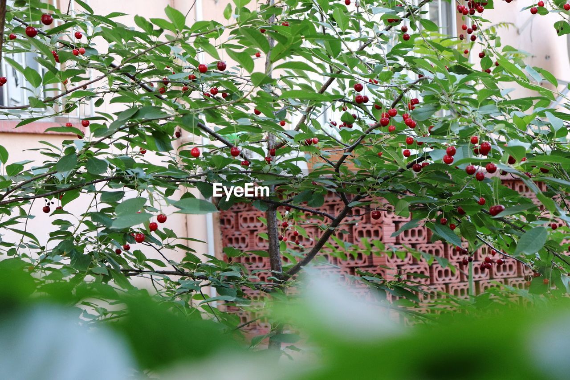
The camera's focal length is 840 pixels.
Question: Longest side of the green leaf at <304, 95> — how long?
Answer: 0.3 feet

